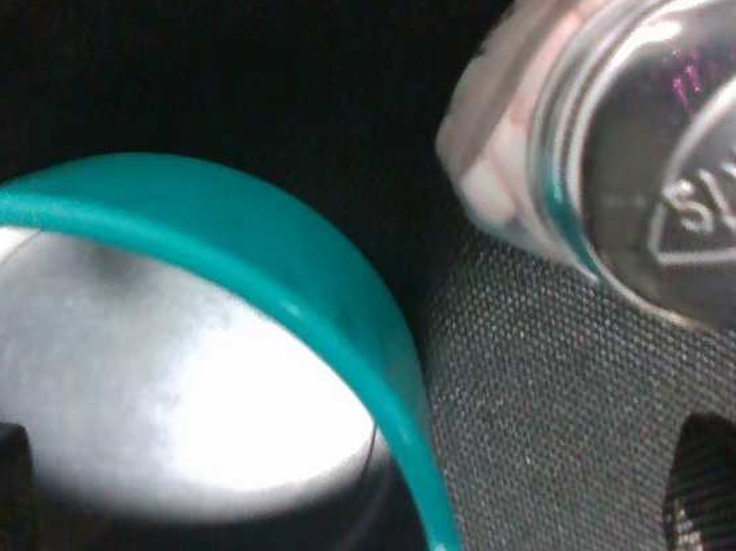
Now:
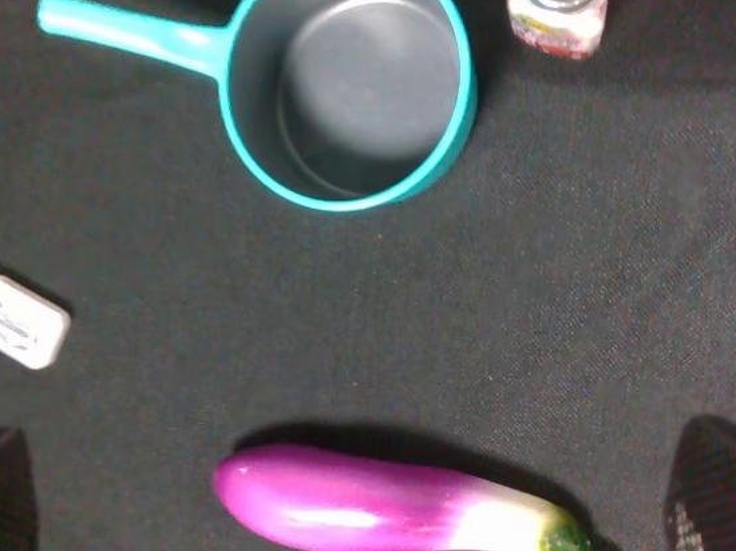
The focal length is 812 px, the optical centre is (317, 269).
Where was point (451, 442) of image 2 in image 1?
out of view
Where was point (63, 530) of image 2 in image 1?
out of view
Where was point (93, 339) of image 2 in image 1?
out of view
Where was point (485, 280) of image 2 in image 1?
out of view
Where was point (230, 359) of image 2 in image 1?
out of view
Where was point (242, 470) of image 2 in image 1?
out of view
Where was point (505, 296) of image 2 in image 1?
out of view
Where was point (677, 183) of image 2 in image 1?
out of view
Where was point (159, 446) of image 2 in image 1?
out of view
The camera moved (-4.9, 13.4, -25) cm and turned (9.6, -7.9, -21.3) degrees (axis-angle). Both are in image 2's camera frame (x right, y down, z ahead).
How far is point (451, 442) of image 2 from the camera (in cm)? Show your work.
Same point in image 1: out of view, so can't triangulate
Estimated depth ≈ 42.5 cm
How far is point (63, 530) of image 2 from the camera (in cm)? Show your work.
Same point in image 1: out of view, so can't triangulate
Estimated depth ≈ 48.9 cm
